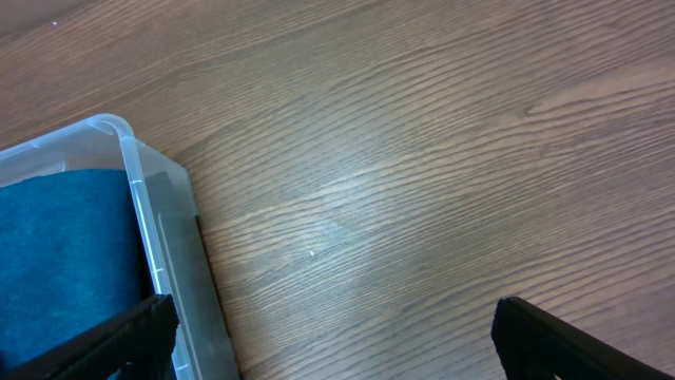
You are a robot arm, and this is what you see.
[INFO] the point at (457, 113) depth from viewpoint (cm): 41.5
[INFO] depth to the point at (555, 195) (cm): 39.0
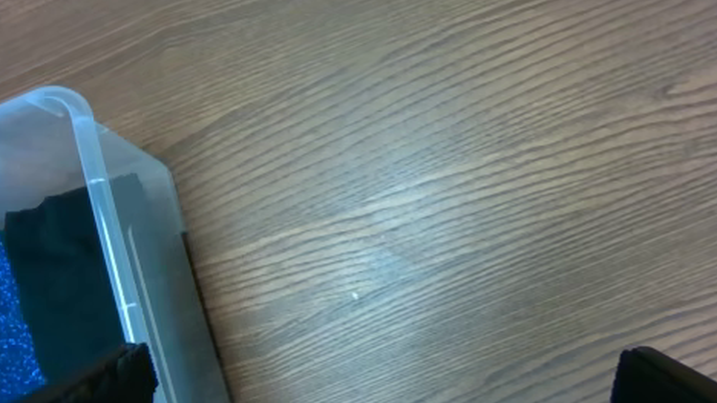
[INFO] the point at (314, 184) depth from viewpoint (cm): 43.2
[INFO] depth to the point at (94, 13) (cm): 49.0
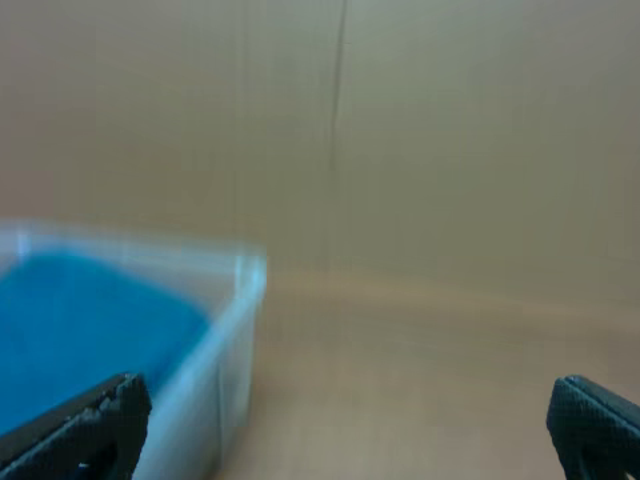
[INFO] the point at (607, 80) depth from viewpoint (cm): 52.6
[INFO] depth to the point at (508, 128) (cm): 56.6
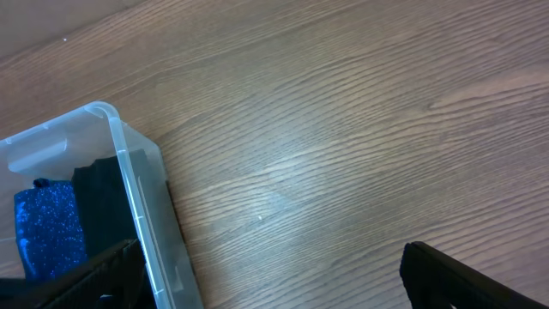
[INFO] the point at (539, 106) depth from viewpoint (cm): 40.3
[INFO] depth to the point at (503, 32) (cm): 42.9
